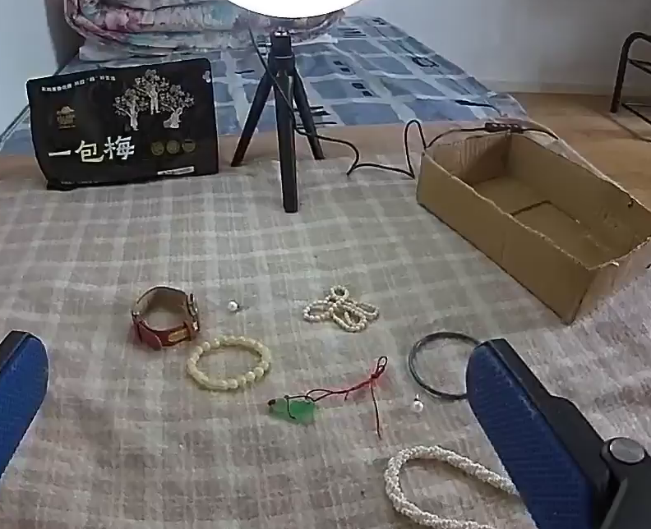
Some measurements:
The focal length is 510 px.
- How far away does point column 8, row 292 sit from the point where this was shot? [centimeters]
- That's 41.4 centimetres.
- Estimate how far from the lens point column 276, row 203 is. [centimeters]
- Around 58.0 centimetres.
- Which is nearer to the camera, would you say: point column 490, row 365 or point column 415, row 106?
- Looks like point column 490, row 365.
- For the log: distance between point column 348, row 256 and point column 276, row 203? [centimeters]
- My estimate is 12.6 centimetres.
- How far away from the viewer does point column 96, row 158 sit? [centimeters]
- Depth: 56.8 centimetres.
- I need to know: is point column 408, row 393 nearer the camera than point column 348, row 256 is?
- Yes
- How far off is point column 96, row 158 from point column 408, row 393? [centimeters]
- Close to 45.6 centimetres.
